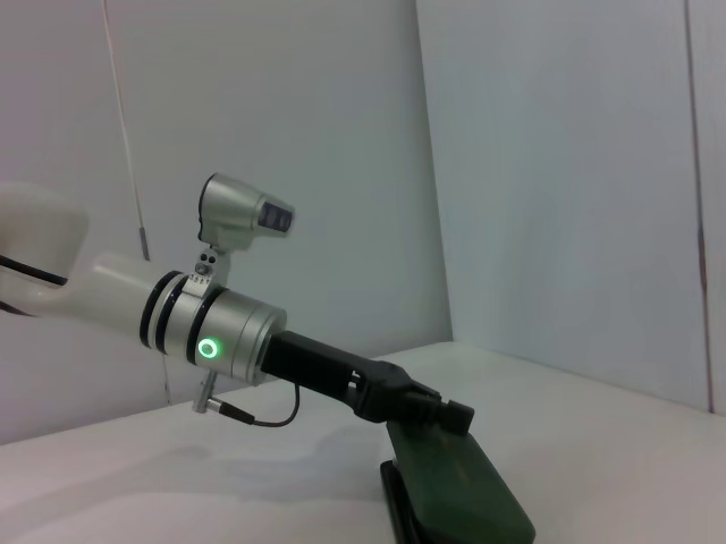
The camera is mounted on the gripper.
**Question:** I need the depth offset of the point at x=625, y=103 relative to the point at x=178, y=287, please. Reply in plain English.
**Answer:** It's 6.6 inches deeper.

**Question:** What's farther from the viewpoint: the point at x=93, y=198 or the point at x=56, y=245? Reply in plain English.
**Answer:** the point at x=93, y=198

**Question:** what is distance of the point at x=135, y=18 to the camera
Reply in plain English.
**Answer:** Maybe 29.3 inches.

